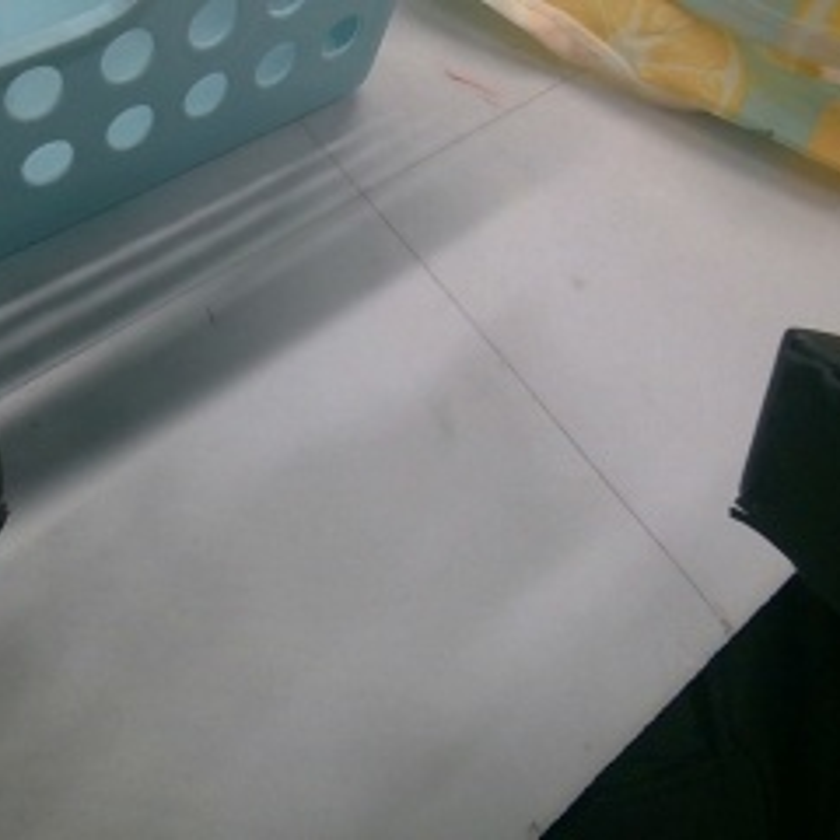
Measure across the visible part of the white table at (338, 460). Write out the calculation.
Physical span ≈ 13.0 cm
Edges: (97, 226), (627, 741)
Span in pixels = sqrt((627 - 97)^2 + (741 - 226)^2) = 739 px
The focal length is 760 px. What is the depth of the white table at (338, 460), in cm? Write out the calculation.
Distance = focal length * physical span / span in pixels = 760 * 13.0 / 739 = 13.4 cm
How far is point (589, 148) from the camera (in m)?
0.171
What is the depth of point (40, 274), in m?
0.137
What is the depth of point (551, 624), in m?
0.130
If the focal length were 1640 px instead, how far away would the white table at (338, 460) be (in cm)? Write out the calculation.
Distance = focal length * physical span / span in pixels = 1640 * 13.0 / 739 = 28.8 cm
